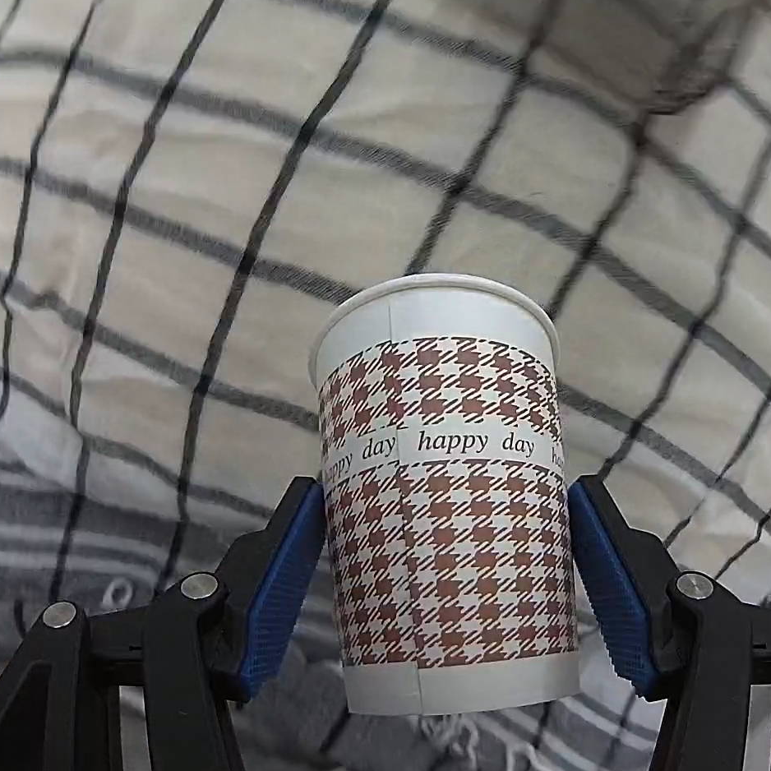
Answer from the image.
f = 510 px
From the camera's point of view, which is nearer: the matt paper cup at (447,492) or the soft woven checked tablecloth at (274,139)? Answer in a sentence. It looks like the matt paper cup is nearer.
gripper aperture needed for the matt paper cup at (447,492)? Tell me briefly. Probably around 53 mm.
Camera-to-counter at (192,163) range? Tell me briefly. Somewhere near 164 mm.
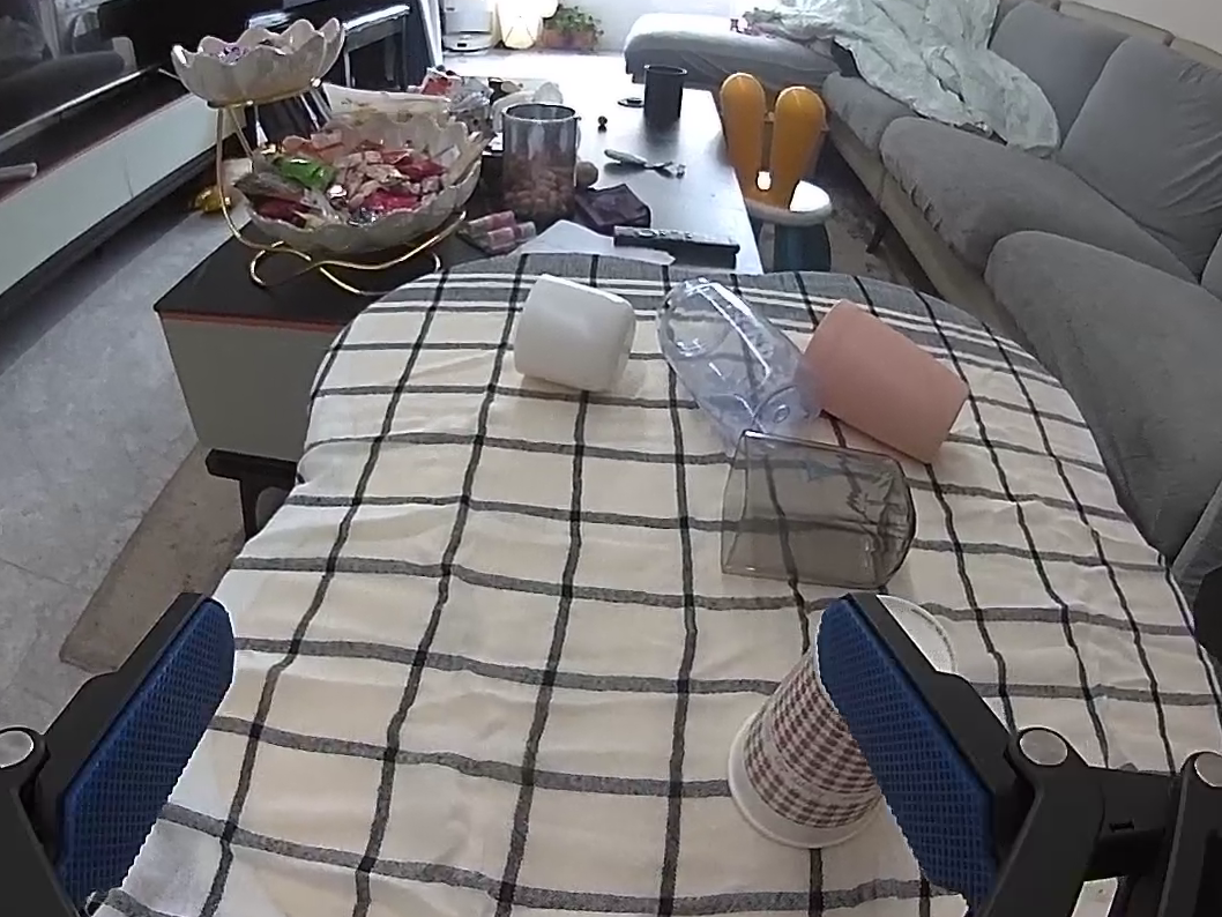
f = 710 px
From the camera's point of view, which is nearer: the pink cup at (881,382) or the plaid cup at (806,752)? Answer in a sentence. It looks like the plaid cup is nearer.
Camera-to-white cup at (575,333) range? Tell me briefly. Somewhere near 441 mm.
